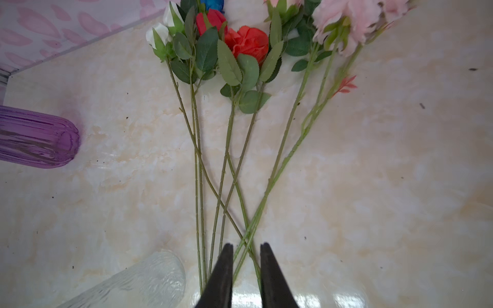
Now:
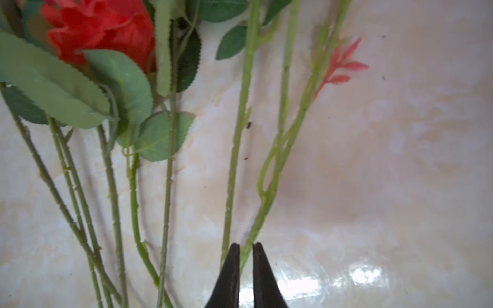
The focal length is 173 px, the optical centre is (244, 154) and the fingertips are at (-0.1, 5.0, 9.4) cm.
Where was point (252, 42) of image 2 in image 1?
[310, 67]
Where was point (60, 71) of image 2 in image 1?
[231, 59]
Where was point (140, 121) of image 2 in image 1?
[246, 90]
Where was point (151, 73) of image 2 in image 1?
[260, 70]
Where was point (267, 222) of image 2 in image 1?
[299, 149]
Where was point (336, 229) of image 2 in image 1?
[333, 156]
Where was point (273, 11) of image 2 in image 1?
[322, 57]
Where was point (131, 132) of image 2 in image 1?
[241, 94]
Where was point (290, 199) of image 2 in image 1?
[313, 140]
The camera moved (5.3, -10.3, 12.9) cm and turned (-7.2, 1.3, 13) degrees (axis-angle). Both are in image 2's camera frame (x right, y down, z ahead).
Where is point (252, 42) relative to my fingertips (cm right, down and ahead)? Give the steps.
In image 1: (310, 67)
Lens distortion: small, but non-square pixels can throw off triangulation
Depth by eye ≈ 12.3 cm
Right of the camera ≈ 0.5 cm
Down from the camera ≈ -7.5 cm
Offset = (right, down, depth) − fingertips = (0.5, -7.5, 12.3) − (-0.1, 5.0, 9.4) = (0.6, -12.5, 2.9) cm
Between the fingers? no
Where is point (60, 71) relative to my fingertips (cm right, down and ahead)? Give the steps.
In image 1: (231, 59)
Lens distortion: small
Without the rotation = (231, 59) rotated by (7.2, -1.3, -13) degrees = (200, 35)
Shift in x = 200 − 60 = 140 px
Pixels from centre = 200 − 244 = -44 px
Depth = (focal length × move right − pixels from centre × move ahead) / shift = (173 × 5.3 − (-44) × 12.9) / 140 = (916.9 − (-567.6)) / 140 = 1484.5 / 140 = 10.6 cm
Right of the camera ≈ -11.4 cm
Down from the camera ≈ -4.8 cm
Offset = (right, down, depth) − fingertips = (-11.4, -4.8, 10.6) − (-0.1, 5.0, 9.4) = (-11.3, -9.8, 1.2) cm
Between the fingers? no
